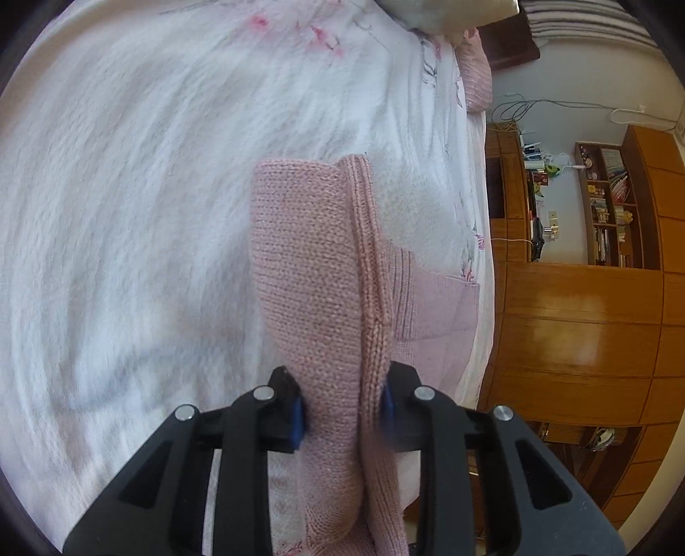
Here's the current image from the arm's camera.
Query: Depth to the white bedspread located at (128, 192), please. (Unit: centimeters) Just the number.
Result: 8.9
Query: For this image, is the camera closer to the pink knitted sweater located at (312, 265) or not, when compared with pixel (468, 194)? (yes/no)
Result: yes
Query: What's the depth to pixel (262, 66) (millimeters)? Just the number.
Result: 131
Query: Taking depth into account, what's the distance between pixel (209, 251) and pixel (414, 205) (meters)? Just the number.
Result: 0.232
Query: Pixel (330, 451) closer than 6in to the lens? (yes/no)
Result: yes
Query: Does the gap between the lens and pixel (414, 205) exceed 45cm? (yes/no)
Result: no
